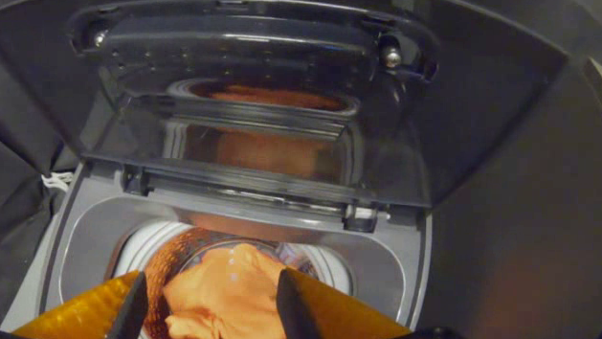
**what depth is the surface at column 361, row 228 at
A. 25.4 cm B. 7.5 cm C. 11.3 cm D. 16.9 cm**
A.

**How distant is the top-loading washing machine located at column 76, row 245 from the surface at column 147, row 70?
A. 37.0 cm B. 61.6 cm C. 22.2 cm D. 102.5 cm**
C.

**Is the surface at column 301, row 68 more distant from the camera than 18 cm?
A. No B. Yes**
A.

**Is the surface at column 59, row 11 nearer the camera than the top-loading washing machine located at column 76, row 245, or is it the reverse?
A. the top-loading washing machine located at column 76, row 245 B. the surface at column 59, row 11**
B.

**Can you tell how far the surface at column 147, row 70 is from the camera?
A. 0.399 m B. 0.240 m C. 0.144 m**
C.

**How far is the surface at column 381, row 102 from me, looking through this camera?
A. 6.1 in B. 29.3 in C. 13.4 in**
A.

